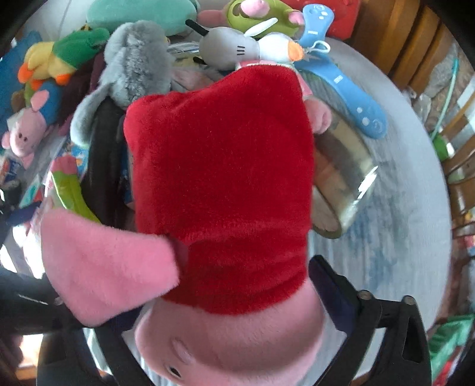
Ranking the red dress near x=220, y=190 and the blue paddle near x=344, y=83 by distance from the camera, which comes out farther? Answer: the blue paddle
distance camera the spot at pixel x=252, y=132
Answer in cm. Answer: 5.9 cm
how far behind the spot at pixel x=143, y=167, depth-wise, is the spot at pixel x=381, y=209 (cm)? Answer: 8.5 cm
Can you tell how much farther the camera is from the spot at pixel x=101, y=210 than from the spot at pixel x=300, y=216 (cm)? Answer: 4.5 cm
